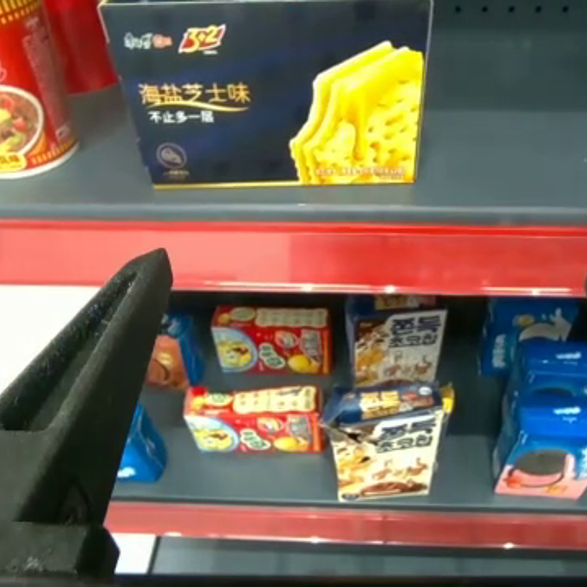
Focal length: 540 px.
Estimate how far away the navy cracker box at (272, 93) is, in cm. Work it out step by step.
Physical size ≈ 15.8 cm
Opposite edges: (124, 93), (423, 93)
Size in pixels = 423 − 124 = 299 px
Depth = focal length × physical size ÷ size in pixels = 540 × 15.8 ÷ 299 = 28.5 cm
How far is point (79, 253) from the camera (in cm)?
32.7
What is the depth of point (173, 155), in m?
0.309
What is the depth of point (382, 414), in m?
0.499
